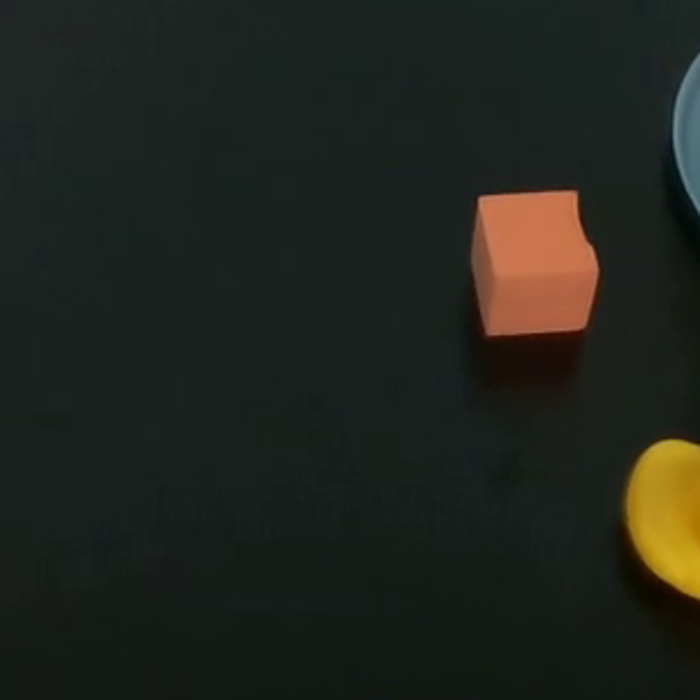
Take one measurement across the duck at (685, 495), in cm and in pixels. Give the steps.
Real size ≈ 5.3 cm
Edge pixels: (673, 590), (693, 442)
Apparent size = sqrt((693 - 673)^2 + (590 - 442)^2) = 149 px
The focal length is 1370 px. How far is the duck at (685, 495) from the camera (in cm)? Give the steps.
Distance from the camera = focal length * real size / apparent size = 1370 * 5.3 / 149 = 48.7 cm
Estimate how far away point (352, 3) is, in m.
0.699
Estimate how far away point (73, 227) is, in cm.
58.7
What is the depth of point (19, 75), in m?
0.656
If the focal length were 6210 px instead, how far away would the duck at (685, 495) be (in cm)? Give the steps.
Distance from the camera = focal length * real size / apparent size = 6210 * 5.3 / 149 = 220.9 cm
